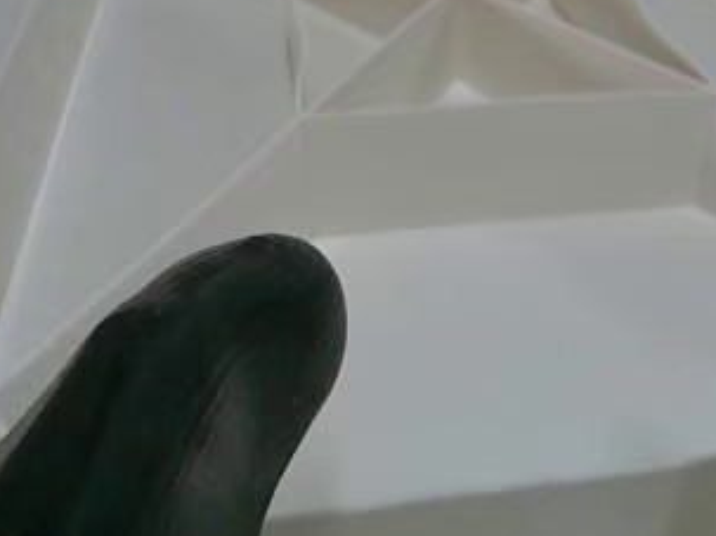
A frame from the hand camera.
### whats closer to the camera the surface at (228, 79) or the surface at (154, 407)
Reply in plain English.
the surface at (154, 407)

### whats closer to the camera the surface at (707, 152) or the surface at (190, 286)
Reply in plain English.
the surface at (190, 286)

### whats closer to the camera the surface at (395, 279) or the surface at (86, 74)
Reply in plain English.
the surface at (395, 279)

